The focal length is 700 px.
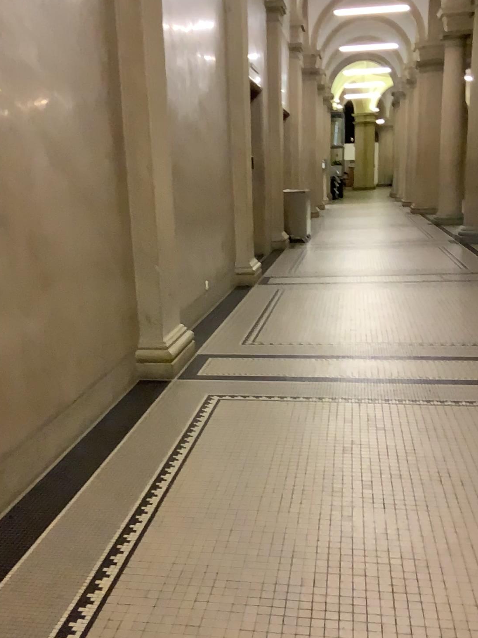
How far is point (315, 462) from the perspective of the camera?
11.4ft

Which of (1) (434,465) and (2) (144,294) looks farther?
(2) (144,294)

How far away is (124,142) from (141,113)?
0.77 ft

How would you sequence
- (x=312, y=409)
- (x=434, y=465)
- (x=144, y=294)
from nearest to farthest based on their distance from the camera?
(x=434, y=465)
(x=312, y=409)
(x=144, y=294)

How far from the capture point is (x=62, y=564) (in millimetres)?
2583

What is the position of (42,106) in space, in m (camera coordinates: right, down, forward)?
(-0.97, -1.04, 3.44)

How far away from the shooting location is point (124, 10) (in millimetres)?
4558

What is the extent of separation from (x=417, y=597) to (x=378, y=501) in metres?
0.71

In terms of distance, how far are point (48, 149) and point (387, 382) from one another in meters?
2.57

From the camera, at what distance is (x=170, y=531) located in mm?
2832

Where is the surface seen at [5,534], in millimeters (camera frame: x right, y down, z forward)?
(-953, 882, 2814)

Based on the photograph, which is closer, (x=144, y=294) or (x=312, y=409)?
(x=312, y=409)

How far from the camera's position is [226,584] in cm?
244

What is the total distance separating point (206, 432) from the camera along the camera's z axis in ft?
12.9

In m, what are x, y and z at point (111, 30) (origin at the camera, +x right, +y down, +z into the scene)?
(-0.81, -1.83, 4.48)

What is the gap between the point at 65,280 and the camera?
375 centimetres

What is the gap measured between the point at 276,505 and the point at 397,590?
773 millimetres

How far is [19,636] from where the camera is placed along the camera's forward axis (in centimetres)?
216

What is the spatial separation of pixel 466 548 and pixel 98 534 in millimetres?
1442

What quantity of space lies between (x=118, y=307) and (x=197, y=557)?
2.38 meters

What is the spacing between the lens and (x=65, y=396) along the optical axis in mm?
3729

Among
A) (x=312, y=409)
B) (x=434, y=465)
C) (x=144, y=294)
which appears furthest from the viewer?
(x=144, y=294)
